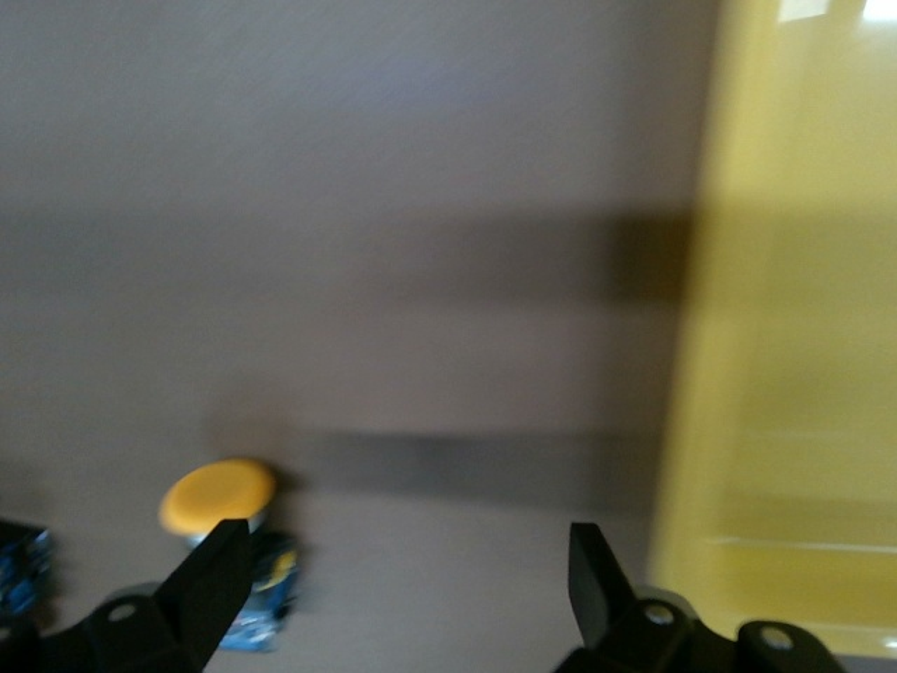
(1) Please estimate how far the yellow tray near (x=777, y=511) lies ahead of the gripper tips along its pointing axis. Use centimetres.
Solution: 4 centimetres.
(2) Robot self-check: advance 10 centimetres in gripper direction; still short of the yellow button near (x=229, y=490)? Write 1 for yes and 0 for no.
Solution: 0
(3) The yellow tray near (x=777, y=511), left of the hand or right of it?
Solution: Right.
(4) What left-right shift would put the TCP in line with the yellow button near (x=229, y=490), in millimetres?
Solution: Left: 76 millimetres.
